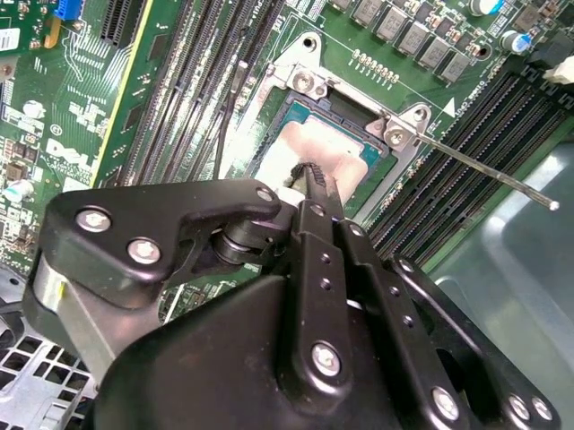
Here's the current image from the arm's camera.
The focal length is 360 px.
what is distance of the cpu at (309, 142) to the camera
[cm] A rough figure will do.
15 cm
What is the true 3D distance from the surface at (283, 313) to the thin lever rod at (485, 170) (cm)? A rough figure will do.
8 cm
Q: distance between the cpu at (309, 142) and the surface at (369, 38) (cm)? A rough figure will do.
5 cm
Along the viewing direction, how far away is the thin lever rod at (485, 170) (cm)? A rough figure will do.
11 cm
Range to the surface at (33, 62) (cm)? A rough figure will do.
15 cm
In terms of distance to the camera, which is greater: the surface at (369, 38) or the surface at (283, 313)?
The surface at (369, 38)
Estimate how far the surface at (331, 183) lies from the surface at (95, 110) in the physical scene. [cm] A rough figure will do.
11 cm
